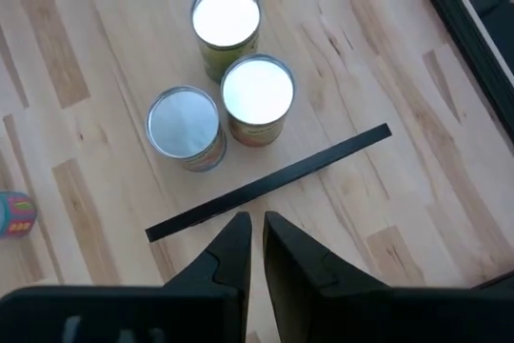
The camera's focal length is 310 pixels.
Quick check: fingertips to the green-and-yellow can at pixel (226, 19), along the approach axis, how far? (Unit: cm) 23.0 centimeters
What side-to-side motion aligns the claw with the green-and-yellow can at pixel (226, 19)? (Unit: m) 0.014 meters left
